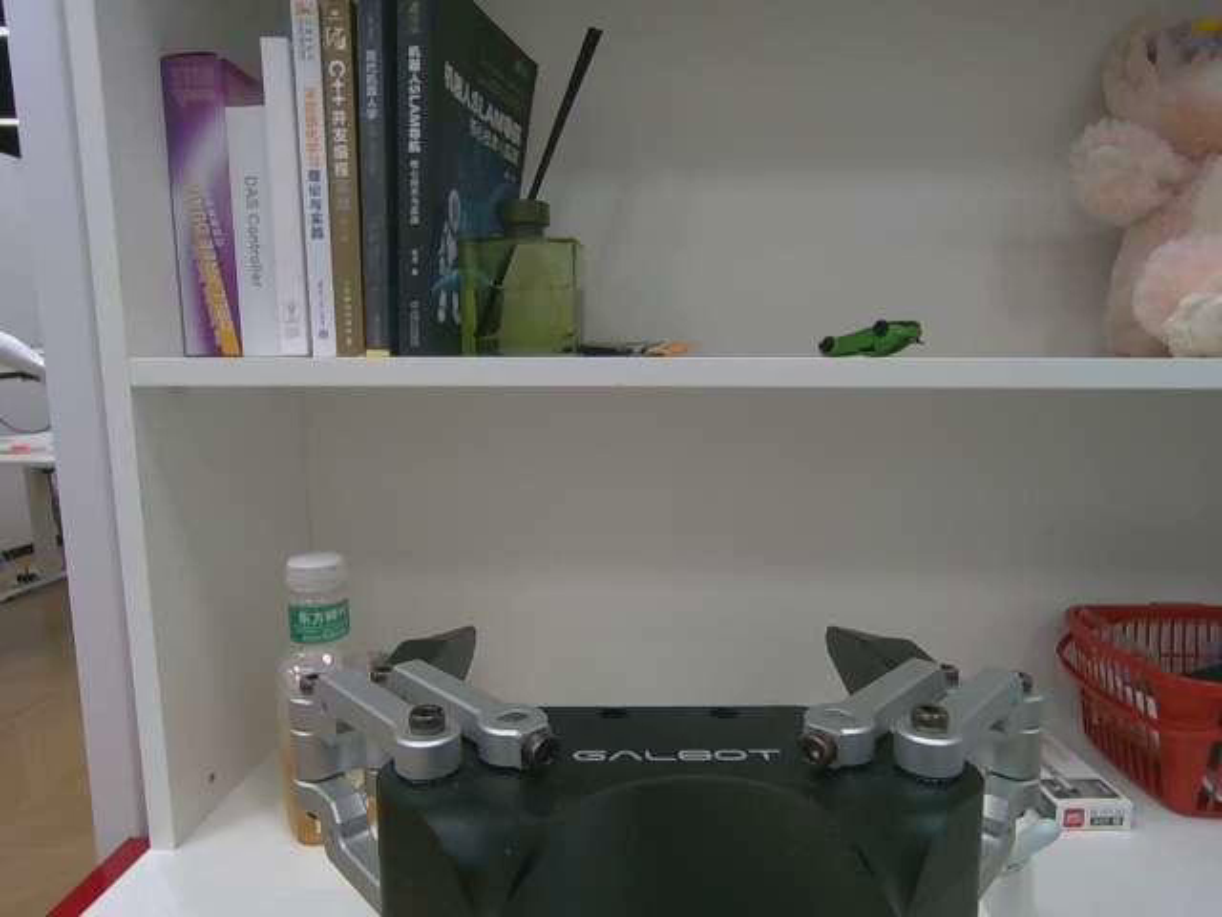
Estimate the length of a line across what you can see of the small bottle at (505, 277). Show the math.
True size ≈ 9.1 cm
Endpoints: (463, 279), (582, 274)
Size in the image = √((582 - 463)² + (279 - 274)²) = 119 px
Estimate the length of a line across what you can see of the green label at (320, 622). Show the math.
True size ≈ 4.0 cm
Endpoints: (289, 626), (348, 620)
Size in the image = √((348 - 289)² + (626 - 620)²) = 59 px
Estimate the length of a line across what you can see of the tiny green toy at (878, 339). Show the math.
True size ≈ 7.6 cm
Endpoints: (823, 339), (921, 339)
Size in the image = 921 - 823 = 98 px
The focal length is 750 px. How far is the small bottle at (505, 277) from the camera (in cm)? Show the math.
Distance from the camera = focal length · true size / size in the image = 750 · 9.1 / 119 = 57.4 cm
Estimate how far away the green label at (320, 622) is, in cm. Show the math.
Distance from the camera = focal length · true size / size in the image = 750 · 4.0 / 59 = 50.8 cm
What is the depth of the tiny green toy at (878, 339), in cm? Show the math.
Distance from the camera = focal length · true size / size in the image = 750 · 7.6 / 98 = 58.2 cm
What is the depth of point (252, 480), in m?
0.636
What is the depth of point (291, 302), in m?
0.525
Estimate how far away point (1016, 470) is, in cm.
70.3
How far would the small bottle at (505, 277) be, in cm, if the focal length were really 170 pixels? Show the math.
Distance from the camera = focal length · true size / size in the image = 170 · 9.1 / 119 = 13.0 cm
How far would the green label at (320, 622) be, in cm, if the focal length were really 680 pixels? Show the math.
Distance from the camera = focal length · true size / size in the image = 680 · 4.0 / 59 = 46.1 cm
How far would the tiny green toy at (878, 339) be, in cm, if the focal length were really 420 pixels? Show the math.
Distance from the camera = focal length · true size / size in the image = 420 · 7.6 / 98 = 32.6 cm
